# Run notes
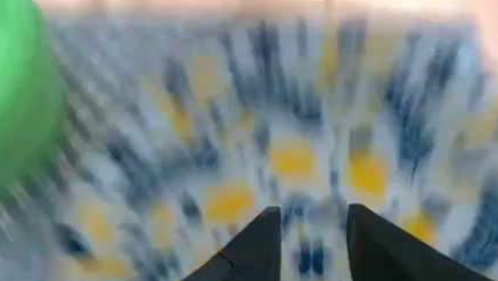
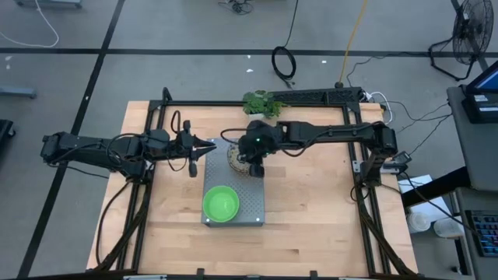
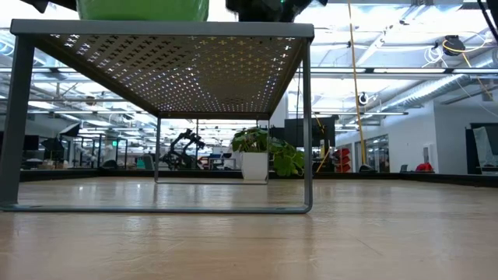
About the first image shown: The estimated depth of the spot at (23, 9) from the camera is 6.0 inches.
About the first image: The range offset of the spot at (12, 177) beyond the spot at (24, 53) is 1.1 inches.
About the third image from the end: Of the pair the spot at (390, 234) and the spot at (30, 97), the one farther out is the spot at (30, 97).
